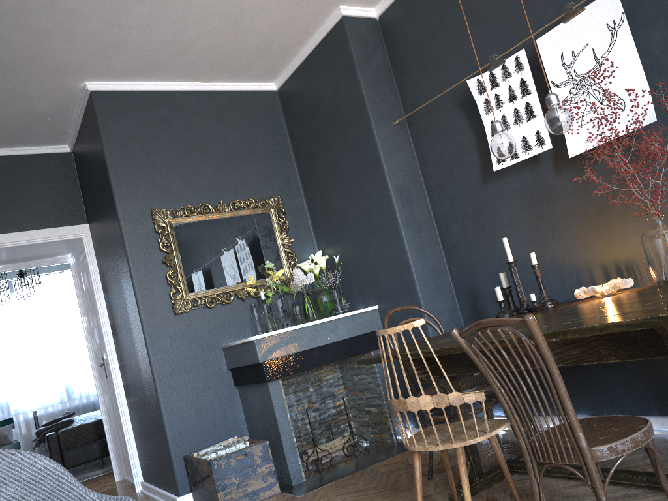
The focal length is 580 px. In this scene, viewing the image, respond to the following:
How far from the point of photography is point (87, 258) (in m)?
4.93

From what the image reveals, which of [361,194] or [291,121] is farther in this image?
[291,121]

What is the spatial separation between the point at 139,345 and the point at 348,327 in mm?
1475

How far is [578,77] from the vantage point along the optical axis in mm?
2827

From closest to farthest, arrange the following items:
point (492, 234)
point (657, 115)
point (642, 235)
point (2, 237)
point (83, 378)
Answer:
point (642, 235)
point (657, 115)
point (492, 234)
point (2, 237)
point (83, 378)

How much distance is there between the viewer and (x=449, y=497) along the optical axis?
2652 mm

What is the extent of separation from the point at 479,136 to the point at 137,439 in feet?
11.5

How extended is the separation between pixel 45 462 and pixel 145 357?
2242 mm

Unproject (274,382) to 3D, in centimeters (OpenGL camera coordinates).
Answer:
(-38, -79, -372)

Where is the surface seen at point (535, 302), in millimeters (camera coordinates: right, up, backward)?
(1002, -212, -2880)

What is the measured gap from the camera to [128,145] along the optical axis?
13.7 ft

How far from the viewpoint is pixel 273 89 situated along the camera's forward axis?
4876 mm

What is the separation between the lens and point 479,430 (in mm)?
2254

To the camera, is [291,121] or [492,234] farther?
[291,121]

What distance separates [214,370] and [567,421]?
9.60 ft

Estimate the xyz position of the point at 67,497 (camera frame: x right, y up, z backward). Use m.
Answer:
(-0.81, -0.72, -1.75)

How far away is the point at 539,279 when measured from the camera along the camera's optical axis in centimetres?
297

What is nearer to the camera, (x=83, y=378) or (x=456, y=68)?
(x=456, y=68)

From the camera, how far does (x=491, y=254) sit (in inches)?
142

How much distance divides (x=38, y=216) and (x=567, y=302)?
4141 millimetres

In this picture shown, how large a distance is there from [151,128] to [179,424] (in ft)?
7.02

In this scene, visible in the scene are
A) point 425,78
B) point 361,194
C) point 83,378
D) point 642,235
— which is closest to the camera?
point 642,235

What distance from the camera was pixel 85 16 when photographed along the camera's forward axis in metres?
3.36
